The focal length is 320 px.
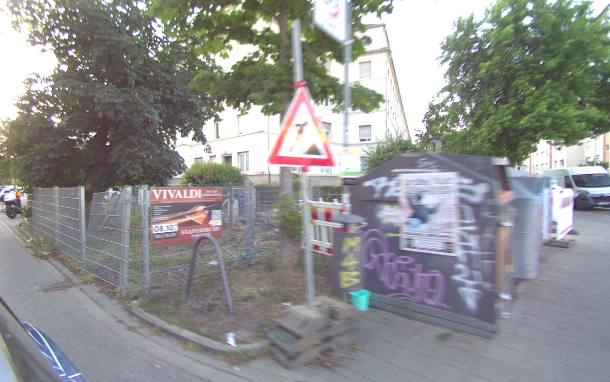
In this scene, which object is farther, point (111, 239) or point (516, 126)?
point (516, 126)

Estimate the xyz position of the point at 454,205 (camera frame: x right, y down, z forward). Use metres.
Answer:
(1.53, 0.15, 3.15)

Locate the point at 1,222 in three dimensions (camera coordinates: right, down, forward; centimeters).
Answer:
(-1448, 153, 1536)

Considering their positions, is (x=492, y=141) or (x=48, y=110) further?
(x=492, y=141)

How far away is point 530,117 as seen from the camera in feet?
45.7

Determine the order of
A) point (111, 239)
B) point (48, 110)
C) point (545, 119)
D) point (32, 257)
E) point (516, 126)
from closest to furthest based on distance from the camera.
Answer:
point (32, 257)
point (111, 239)
point (48, 110)
point (545, 119)
point (516, 126)

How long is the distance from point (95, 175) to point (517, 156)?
18.3m

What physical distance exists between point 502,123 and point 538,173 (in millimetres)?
13407

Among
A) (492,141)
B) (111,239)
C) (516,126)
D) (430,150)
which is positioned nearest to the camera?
(430,150)

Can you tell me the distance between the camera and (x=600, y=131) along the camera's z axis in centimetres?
1587

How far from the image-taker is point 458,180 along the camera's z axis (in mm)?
3094

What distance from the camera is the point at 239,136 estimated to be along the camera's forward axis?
1023 inches

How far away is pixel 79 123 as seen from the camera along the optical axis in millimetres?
8432

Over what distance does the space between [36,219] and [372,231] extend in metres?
10.2

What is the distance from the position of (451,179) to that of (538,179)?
62.9 inches

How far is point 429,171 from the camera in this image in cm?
330

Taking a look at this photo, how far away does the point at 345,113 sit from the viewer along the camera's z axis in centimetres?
344

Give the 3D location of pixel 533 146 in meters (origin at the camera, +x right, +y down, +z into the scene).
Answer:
(10.53, -1.91, 14.28)

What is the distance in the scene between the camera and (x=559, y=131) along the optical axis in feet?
44.5

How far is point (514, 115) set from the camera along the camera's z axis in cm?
1548

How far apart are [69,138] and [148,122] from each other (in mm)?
2364

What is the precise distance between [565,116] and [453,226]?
14444 mm

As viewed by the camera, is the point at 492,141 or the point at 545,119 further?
the point at 492,141
